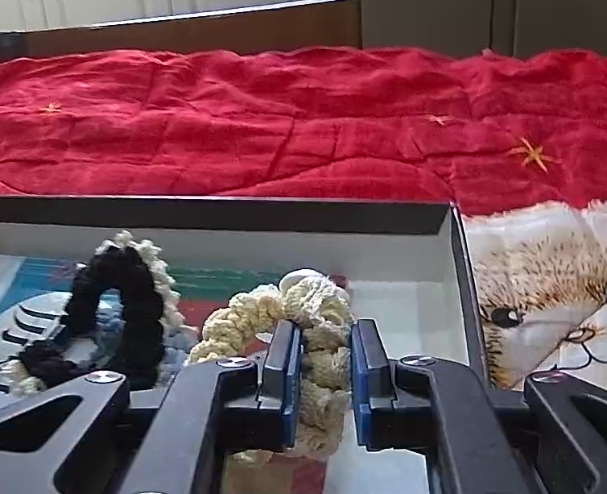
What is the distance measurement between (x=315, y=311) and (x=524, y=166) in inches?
8.85

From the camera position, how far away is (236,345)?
0.472 feet

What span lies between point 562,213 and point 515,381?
104 millimetres

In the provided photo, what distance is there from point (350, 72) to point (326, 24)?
15.5cm

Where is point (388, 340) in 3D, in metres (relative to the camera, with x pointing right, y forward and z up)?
(0.033, 0.230, -0.036)

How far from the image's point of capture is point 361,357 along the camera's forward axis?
4.50 inches

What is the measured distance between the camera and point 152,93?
431 millimetres

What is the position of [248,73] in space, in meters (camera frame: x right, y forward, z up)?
(-0.042, 0.441, 0.131)

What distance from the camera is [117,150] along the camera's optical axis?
37.1 cm

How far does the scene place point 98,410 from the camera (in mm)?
78

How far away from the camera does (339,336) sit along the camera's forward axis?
0.139 m

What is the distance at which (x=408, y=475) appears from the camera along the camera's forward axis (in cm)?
18.0

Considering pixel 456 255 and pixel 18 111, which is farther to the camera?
pixel 18 111

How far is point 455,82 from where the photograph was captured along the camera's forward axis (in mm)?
419

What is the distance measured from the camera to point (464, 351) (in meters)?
0.198

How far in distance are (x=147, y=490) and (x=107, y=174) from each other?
1.020 ft

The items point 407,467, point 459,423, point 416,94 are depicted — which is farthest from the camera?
point 416,94

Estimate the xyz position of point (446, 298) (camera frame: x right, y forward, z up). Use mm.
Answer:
(56, 231, -21)

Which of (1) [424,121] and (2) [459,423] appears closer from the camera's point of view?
(2) [459,423]

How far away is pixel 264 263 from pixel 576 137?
0.219 meters

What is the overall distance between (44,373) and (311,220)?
12.6 cm

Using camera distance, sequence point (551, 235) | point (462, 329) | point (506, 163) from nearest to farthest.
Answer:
point (462, 329) → point (551, 235) → point (506, 163)

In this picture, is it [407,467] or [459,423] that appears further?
[407,467]
